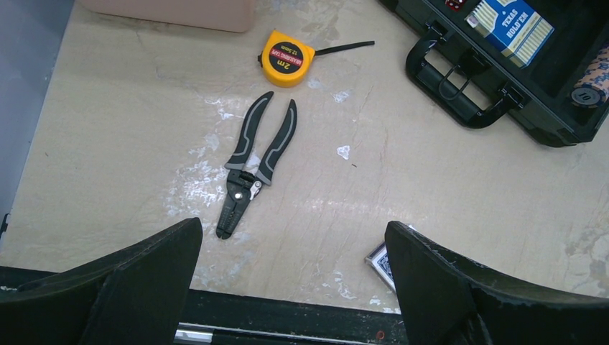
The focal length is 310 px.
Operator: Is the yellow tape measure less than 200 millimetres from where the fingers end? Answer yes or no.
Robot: no
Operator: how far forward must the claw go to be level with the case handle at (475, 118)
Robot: 230 millimetres
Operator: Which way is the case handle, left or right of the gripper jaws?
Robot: right
